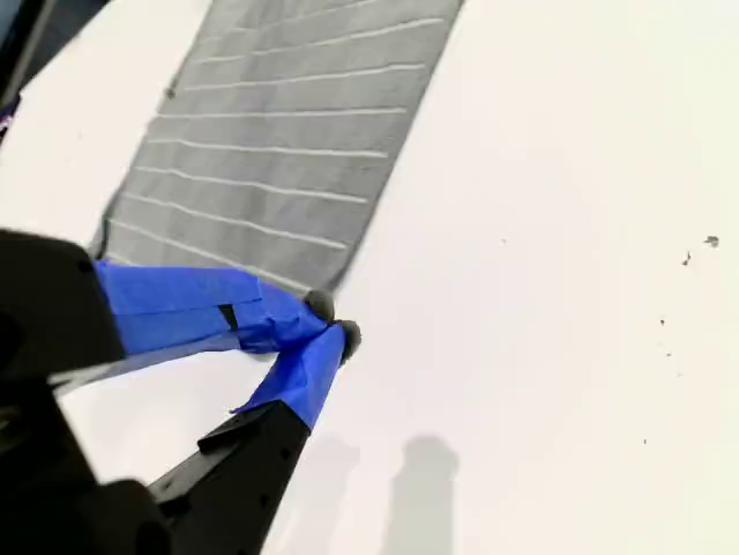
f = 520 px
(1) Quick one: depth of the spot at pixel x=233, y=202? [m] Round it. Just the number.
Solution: 0.33
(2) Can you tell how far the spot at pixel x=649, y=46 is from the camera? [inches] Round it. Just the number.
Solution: 8
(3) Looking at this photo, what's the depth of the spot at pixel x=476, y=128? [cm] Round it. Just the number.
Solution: 23
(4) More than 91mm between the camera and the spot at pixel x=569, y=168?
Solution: yep
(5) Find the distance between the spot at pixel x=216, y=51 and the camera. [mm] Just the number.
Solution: 413
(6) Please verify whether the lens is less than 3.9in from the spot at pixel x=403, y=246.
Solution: nope
